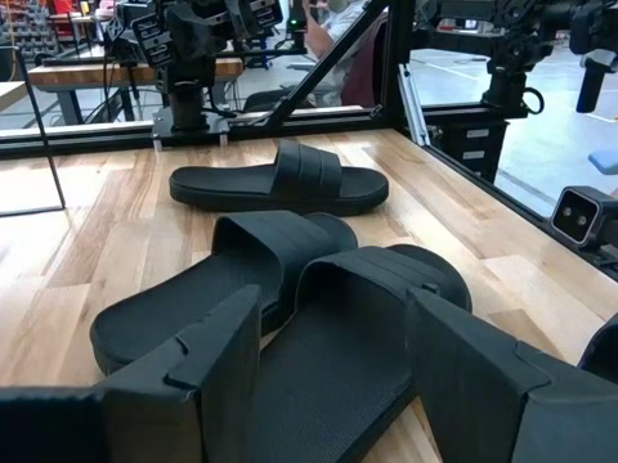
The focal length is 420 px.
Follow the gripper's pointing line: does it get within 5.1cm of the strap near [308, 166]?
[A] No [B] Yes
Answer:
[B]
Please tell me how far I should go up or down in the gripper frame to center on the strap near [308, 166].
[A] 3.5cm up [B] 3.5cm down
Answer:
[B]
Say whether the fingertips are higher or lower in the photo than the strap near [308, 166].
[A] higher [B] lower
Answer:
[B]
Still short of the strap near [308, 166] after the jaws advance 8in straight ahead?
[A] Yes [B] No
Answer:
[A]
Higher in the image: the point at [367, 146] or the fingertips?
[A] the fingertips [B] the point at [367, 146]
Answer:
[B]
